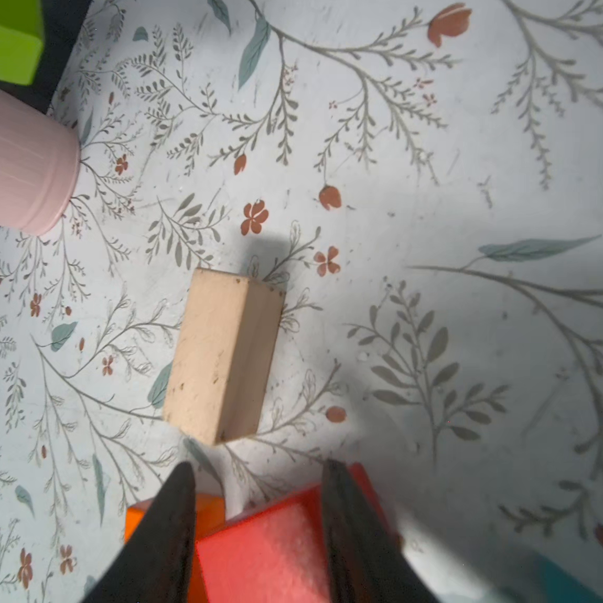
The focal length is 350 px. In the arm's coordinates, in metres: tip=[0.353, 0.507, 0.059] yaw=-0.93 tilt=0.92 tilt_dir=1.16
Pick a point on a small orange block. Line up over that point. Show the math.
Small orange block: pixel (210, 505)
Where the gripper would land: (329, 460)
Error right in the image ~ -0.054 m
Error up in the image ~ -0.021 m
Image right, in the arm's axes = (cos(yaw), sin(yaw)) = (cos(-0.93), sin(-0.93)) = (0.598, -0.802)
Image up, in the arm's axes = (-sin(yaw), cos(yaw)) = (0.802, 0.598)
Move = error right * image right + error up * image up = -0.054 * (0.598, -0.802) + (-0.021) * (0.802, 0.598) = (-0.049, 0.031) m
Target = tip + move = (0.353, 0.507) + (-0.049, 0.031) = (0.304, 0.538) m
Distance to move = sqrt((-0.049)**2 + 0.031**2) = 0.058 m
Lined up already (within 0.02 m)? 0.058 >= 0.02, so no
